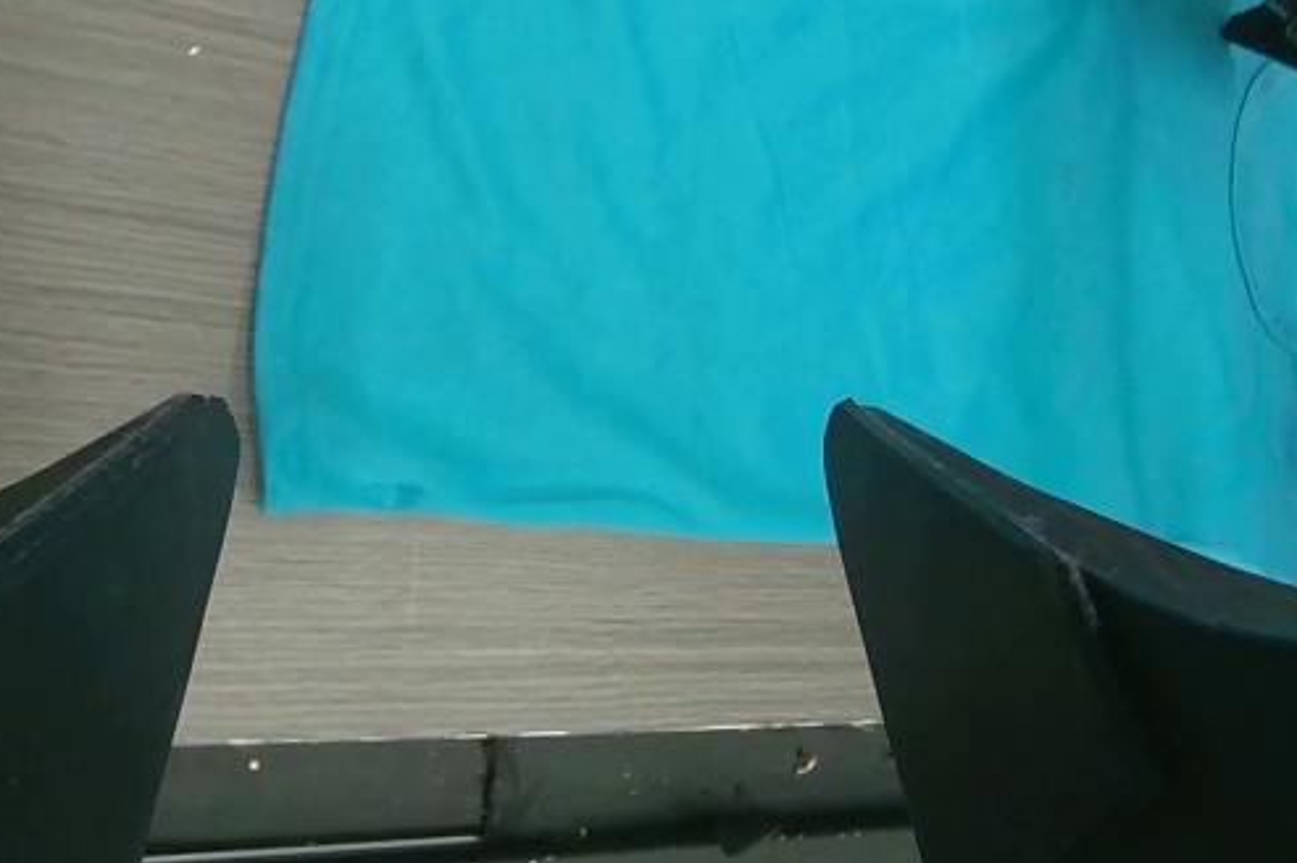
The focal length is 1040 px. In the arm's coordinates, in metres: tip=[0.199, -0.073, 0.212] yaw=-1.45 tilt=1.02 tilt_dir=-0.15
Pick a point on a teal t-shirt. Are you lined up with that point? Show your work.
Teal t-shirt: pixel (740, 93)
Spot straight below the gripper: (282, 403)
Gap right in the image ~ 0.175 m
Gap up in the image ~ 0.122 m
Image right, in the arm's axes = (cos(yaw), sin(yaw)) = (cos(-1.45), sin(-1.45)) = (0.121, -0.993)
Image up, in the arm's axes = (-sin(yaw), cos(yaw)) = (0.993, 0.121)
Move = gap right * image right + gap up * image up = 0.175 * (0.121, -0.993) + 0.122 * (0.993, 0.121) = (0.142, -0.159) m
New position = tip + move = (0.199, -0.073) + (0.142, -0.159) = (0.341, -0.232) m
Length of the move = sqrt(0.142**2 + (-0.159)**2) = 0.213 m
Lined up (within 0.02 m)? 0.213 >= 0.02, so no
